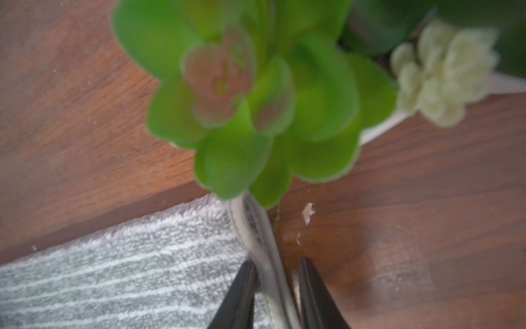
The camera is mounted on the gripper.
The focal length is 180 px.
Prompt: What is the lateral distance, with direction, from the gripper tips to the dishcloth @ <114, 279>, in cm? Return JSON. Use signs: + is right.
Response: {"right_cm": -10.5}

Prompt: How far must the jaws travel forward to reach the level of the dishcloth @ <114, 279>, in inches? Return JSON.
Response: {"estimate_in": 0.6}

